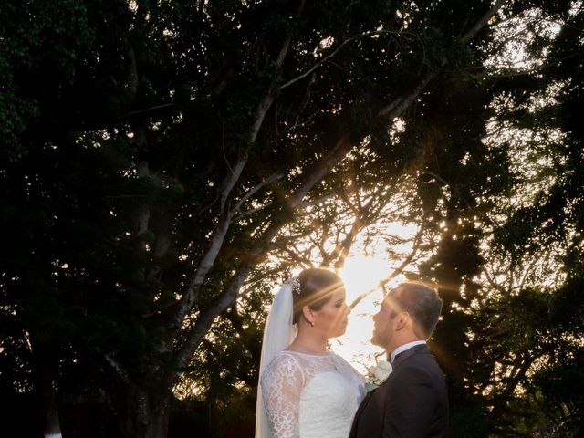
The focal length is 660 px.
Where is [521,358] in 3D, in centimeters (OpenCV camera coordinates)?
(781, 474, 2231)

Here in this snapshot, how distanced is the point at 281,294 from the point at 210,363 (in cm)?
1564

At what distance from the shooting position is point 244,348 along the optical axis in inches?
750

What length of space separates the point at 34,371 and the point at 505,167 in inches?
485

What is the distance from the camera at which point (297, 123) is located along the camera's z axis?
1486 centimetres

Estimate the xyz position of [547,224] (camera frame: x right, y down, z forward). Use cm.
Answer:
(666, 13, 1711)

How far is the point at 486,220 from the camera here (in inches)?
699

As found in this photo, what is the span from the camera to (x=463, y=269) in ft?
52.2

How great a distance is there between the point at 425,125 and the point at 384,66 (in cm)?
205

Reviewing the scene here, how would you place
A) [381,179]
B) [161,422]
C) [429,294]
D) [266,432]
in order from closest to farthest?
[429,294]
[266,432]
[161,422]
[381,179]

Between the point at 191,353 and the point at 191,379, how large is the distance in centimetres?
845

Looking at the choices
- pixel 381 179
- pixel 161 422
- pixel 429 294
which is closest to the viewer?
pixel 429 294

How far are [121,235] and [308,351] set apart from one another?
6450mm

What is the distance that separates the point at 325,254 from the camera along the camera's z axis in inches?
789

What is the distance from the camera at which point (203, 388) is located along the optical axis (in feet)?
78.5

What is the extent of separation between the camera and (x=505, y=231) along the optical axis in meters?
16.7

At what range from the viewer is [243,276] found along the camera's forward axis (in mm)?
14680

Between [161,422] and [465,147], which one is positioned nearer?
[161,422]

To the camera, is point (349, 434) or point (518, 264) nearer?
point (349, 434)

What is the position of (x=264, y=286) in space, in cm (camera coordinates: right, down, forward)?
(-84, 202, 1970)

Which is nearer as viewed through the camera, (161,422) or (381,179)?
(161,422)

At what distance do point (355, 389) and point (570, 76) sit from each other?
51.9 feet

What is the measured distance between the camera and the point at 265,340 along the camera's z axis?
16.3 ft
